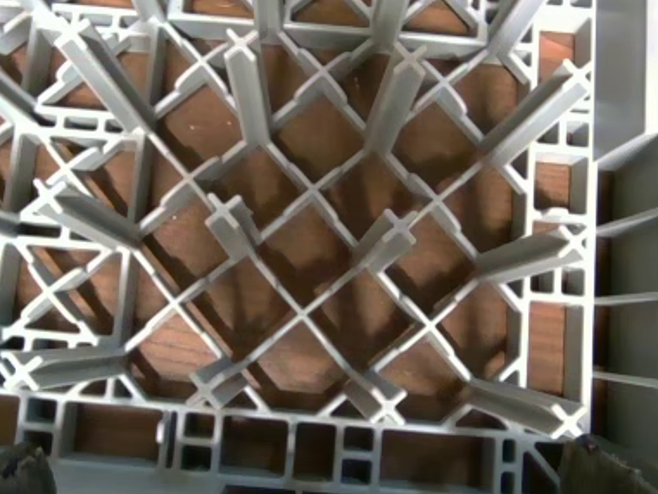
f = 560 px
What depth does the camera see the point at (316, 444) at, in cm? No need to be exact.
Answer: Its depth is about 24 centimetres.
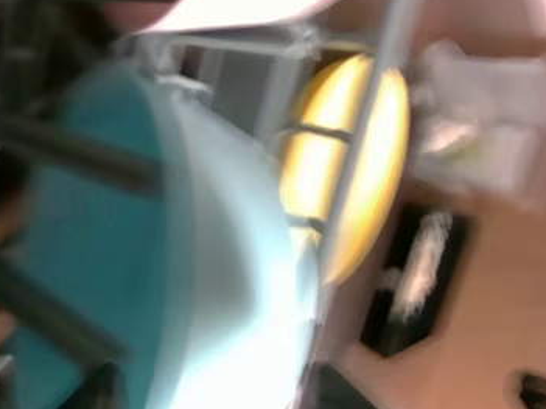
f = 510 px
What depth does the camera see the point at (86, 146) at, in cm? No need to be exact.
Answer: Its depth is about 14 centimetres.
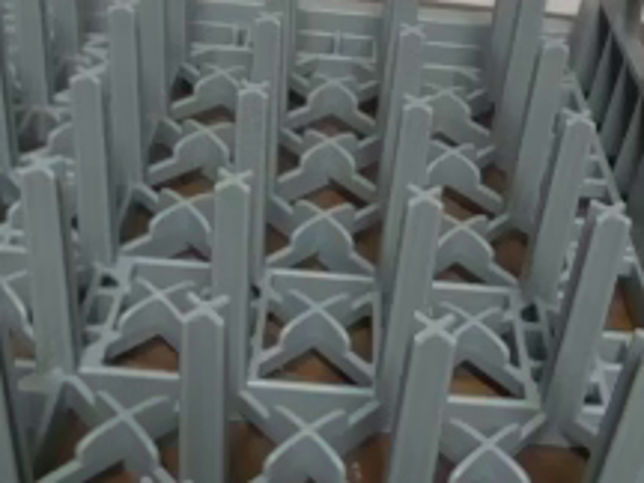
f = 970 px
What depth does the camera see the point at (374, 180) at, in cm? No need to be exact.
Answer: Its depth is about 42 centimetres.
